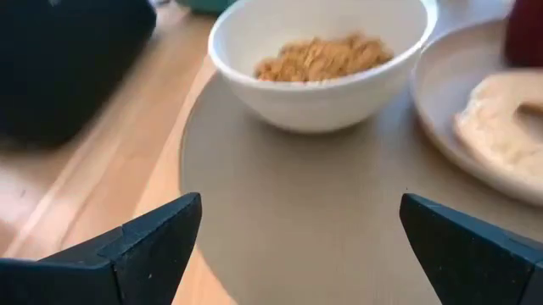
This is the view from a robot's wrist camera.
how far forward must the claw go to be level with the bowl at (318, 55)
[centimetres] 14.7 cm.
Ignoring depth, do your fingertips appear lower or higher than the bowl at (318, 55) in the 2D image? The fingertips are lower in the 2D image.
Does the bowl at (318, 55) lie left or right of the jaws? Pretty sure it's right.
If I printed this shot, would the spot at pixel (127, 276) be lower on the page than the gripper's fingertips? Yes.
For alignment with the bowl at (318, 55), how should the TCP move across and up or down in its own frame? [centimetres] Move 2.7 cm right and 5.6 cm up.
